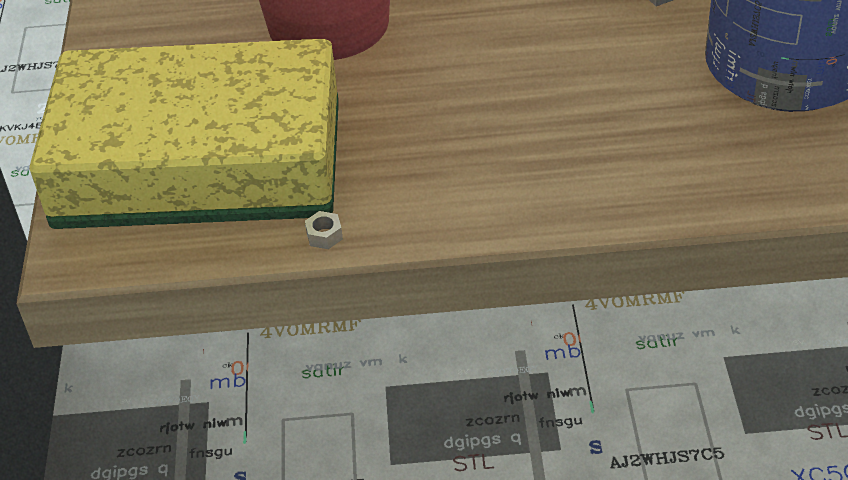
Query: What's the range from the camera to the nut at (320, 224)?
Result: approximately 53.8 centimetres
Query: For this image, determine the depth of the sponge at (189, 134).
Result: approximately 53.2 centimetres
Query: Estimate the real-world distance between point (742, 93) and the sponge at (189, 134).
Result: approximately 22.3 centimetres
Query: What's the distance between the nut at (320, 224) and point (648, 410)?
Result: approximately 104.3 centimetres
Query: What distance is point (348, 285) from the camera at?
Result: approximately 53.0 centimetres
